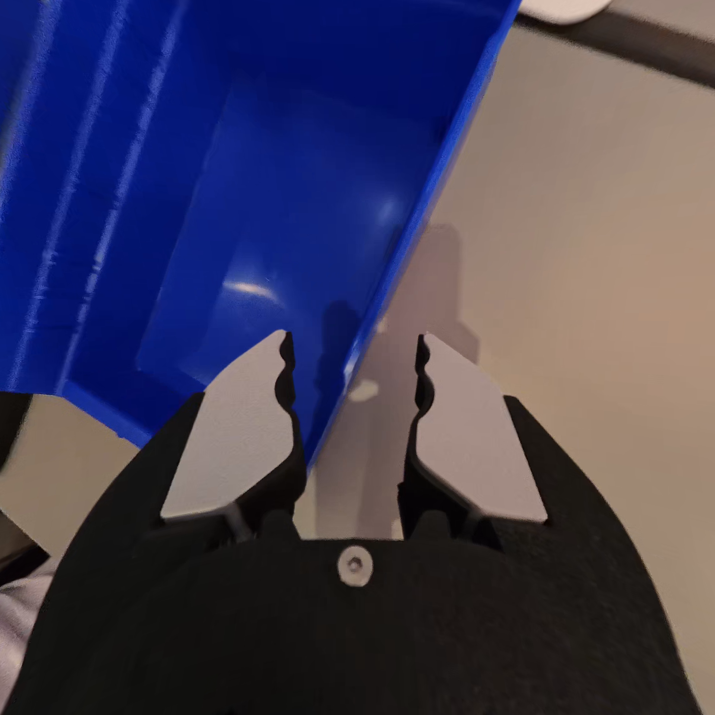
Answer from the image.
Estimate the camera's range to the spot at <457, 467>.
It's 6.9 cm away.
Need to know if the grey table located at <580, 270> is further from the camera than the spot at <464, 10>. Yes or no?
Yes
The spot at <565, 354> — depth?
Maybe 19.4 cm.
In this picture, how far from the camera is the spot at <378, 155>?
That's 21.3 cm.
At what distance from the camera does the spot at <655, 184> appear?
17.8 cm, roughly.
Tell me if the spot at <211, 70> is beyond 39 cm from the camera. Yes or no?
No
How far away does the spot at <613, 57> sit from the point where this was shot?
18.0 cm from the camera.
